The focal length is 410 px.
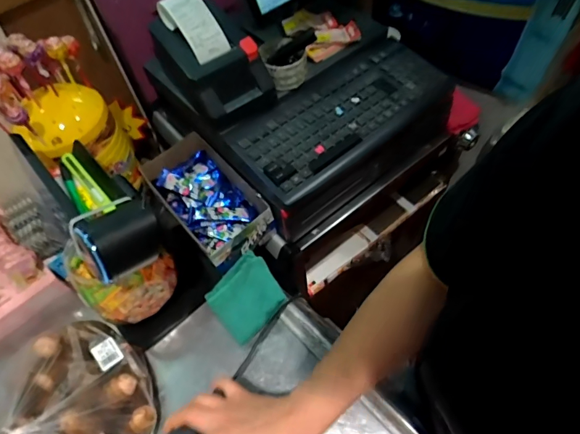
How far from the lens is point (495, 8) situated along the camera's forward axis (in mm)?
748

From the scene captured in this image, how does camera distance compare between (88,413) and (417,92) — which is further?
(417,92)

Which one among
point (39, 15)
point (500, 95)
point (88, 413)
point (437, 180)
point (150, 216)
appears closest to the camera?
point (150, 216)

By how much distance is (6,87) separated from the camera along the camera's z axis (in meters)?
0.497

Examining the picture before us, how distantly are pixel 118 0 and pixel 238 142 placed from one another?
42.4 cm

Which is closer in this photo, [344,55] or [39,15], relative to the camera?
[39,15]

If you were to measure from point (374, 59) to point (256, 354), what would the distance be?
542 millimetres

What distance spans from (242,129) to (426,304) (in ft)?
1.275

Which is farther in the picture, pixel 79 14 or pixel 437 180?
pixel 437 180

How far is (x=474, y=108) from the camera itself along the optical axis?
818 millimetres

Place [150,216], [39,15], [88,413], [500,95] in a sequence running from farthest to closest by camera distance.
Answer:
[500,95], [39,15], [88,413], [150,216]

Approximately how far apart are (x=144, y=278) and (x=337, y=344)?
0.299 meters

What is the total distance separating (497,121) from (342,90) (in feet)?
1.253

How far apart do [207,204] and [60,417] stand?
1.203 ft

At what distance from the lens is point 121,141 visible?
2.147ft

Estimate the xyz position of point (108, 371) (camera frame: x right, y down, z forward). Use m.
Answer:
(-0.243, 0.207, 0.543)

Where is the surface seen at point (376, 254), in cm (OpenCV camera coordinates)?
(20.2, 8.8, 95.2)

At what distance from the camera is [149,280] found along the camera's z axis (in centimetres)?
57.0

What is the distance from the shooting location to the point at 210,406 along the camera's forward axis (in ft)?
1.380

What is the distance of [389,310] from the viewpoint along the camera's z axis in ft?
1.332

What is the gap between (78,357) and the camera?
0.572 metres

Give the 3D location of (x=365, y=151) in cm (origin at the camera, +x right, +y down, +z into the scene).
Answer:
(12.3, -10.7, 65.8)

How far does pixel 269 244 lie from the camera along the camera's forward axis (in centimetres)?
70.3
